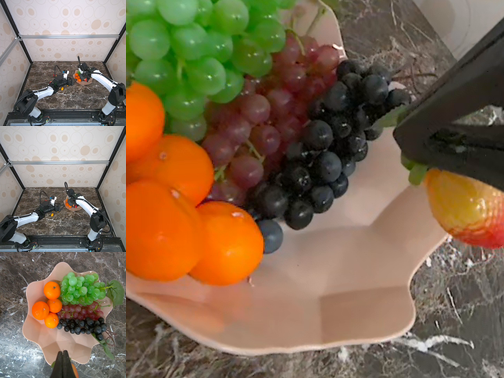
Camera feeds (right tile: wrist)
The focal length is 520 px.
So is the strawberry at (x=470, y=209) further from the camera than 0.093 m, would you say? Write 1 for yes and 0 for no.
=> 1
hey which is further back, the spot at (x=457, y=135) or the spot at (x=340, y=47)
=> spot at (x=340, y=47)
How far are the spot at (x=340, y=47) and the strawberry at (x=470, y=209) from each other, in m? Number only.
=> 0.214
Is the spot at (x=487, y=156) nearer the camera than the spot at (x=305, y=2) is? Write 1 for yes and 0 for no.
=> 1
